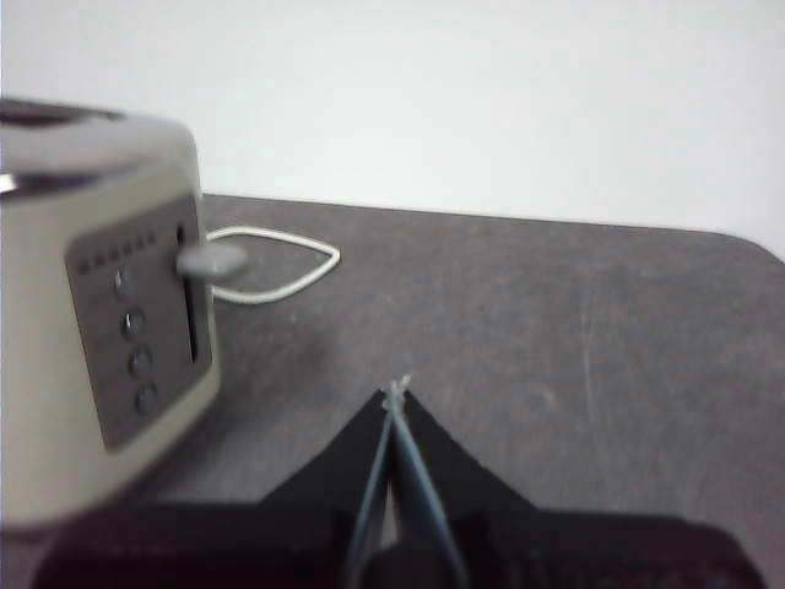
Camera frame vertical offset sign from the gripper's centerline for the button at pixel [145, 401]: Down
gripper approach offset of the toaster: 9.8 cm
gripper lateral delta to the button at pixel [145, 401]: 12.2 cm to the left
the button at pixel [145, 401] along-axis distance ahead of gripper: 11.2 cm
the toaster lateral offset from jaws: 12.6 cm to the left
